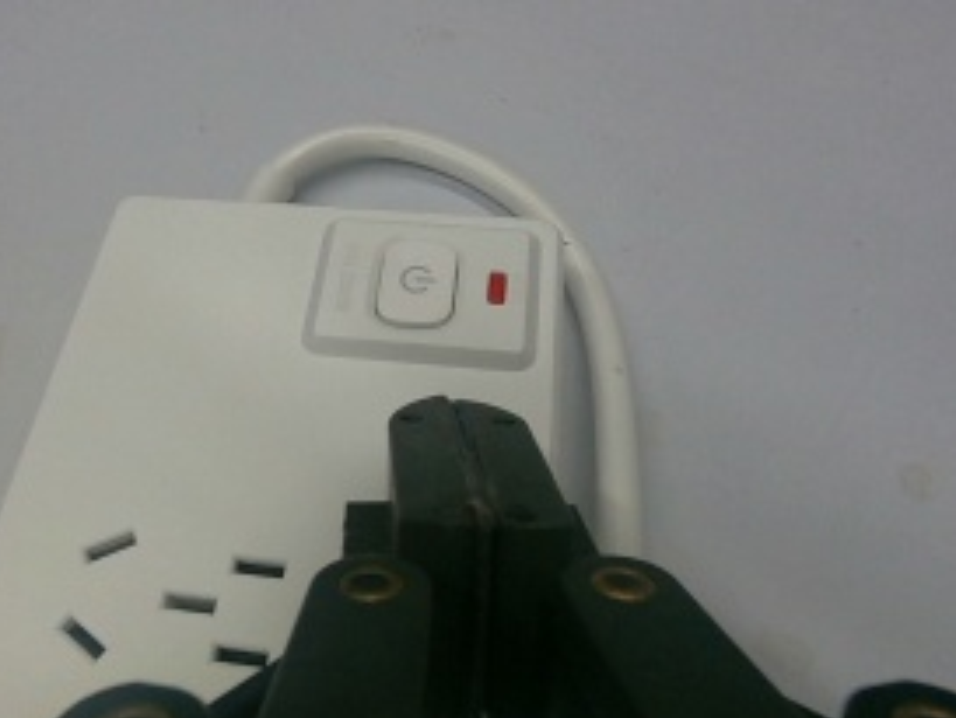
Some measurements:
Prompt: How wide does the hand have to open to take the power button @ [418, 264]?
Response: 0.5 inches

